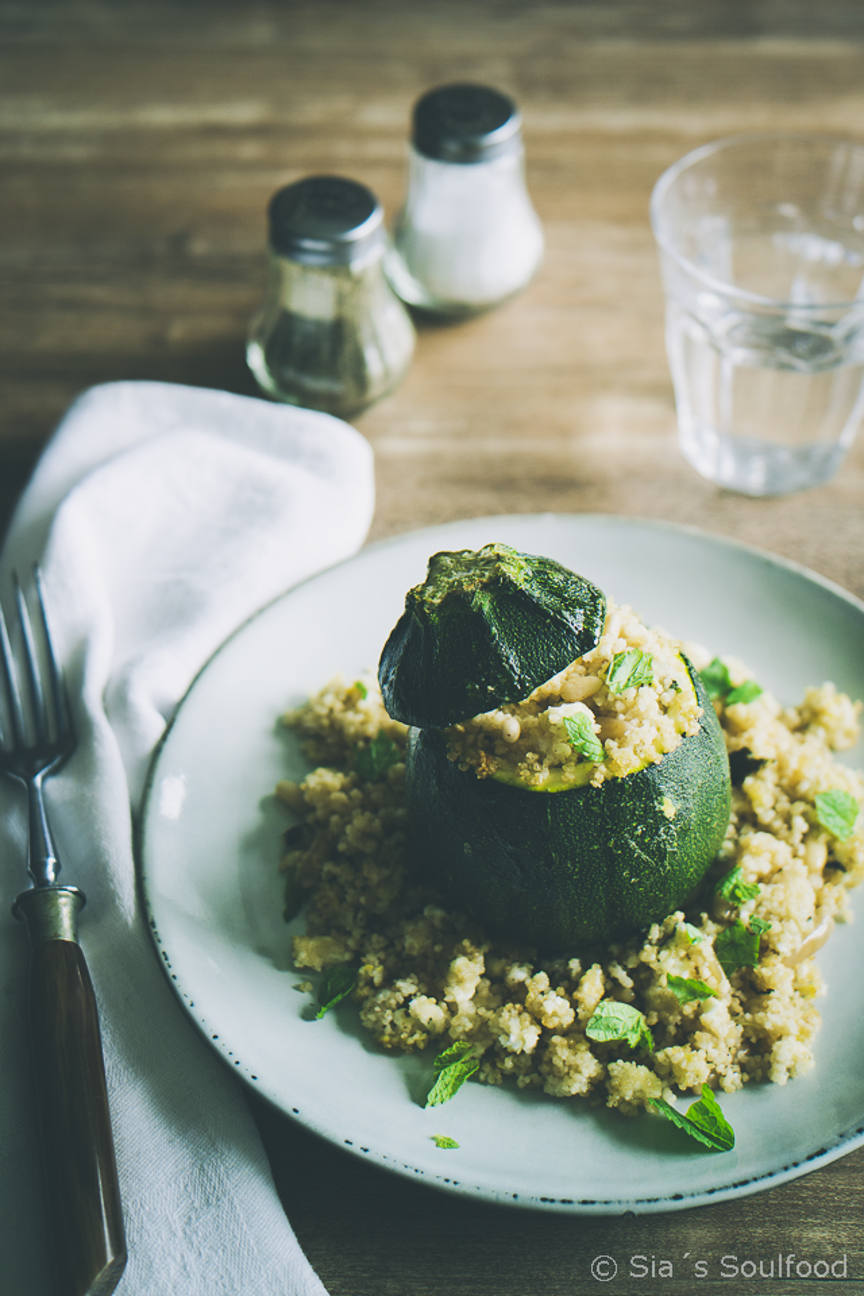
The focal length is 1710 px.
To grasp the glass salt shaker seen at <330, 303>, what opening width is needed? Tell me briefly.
roughly 47mm
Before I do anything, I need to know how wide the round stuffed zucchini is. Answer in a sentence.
That'd be about 80mm.
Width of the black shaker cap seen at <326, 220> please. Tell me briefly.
37mm or so.
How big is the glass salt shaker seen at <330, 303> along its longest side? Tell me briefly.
81mm, roughly.
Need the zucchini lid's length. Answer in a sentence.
It's 56mm long.
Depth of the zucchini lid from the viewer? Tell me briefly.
Around 406mm.
